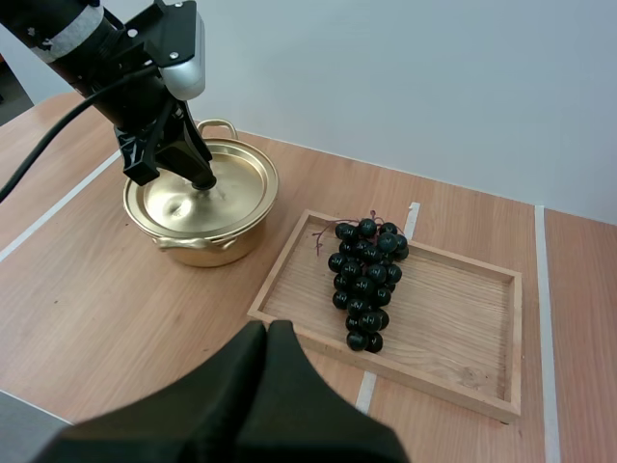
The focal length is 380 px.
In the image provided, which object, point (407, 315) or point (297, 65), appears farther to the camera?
point (297, 65)

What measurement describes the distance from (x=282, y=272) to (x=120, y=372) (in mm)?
190

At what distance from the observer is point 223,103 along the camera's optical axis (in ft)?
1.939

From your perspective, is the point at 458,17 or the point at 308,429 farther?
the point at 458,17

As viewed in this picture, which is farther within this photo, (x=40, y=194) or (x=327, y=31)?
(x=40, y=194)

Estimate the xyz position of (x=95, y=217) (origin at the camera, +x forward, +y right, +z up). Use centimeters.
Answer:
(48.7, -28.5, 2.3)

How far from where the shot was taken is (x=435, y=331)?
385 mm

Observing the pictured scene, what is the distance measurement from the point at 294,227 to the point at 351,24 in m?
0.251

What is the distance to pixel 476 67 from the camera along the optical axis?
42.0 centimetres

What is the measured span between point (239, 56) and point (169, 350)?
0.395 metres

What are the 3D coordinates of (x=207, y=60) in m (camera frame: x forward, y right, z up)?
(0.540, -0.153, 0.254)

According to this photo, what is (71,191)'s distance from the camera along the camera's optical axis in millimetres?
519

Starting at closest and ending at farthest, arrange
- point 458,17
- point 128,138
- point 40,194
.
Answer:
point 128,138 → point 458,17 → point 40,194

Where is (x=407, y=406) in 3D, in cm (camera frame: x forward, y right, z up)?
(34.3, 8.7, -15.8)

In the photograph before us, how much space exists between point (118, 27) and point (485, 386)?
0.440 m

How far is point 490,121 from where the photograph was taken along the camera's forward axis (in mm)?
460

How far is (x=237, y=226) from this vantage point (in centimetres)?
38.5

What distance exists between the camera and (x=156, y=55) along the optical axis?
0.900ft

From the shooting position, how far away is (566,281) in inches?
17.27

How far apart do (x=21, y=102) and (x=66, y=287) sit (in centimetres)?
217.5

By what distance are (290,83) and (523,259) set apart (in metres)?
0.385

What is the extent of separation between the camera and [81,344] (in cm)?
37.4

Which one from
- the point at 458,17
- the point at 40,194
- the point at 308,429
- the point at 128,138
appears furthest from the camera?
the point at 40,194
